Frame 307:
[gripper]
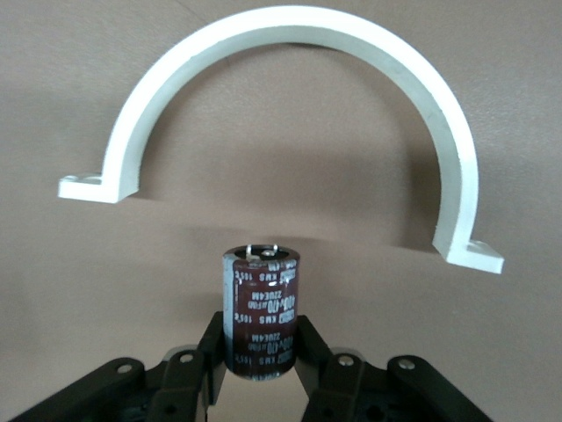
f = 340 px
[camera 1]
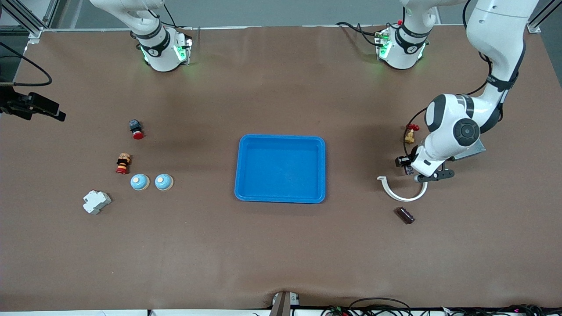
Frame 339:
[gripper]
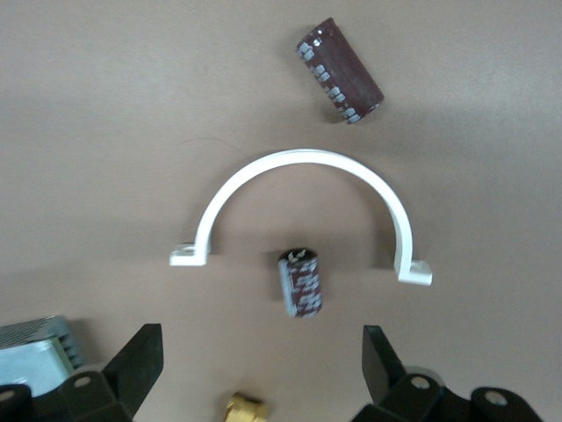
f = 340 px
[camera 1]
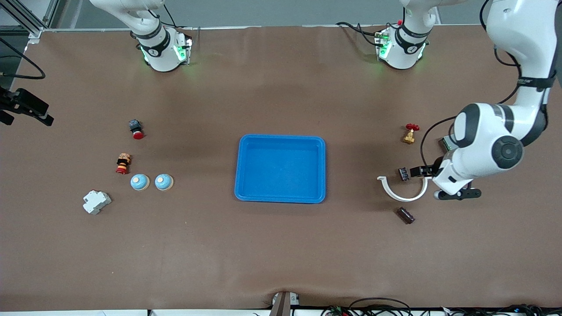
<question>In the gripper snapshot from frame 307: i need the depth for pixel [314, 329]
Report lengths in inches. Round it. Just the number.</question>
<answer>6</answer>
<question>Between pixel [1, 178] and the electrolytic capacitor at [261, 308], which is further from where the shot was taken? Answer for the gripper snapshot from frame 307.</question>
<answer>pixel [1, 178]</answer>
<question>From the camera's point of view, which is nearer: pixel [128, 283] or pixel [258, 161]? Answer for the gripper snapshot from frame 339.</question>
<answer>pixel [258, 161]</answer>
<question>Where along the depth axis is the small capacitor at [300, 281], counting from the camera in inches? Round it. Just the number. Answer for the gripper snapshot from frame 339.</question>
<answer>10</answer>
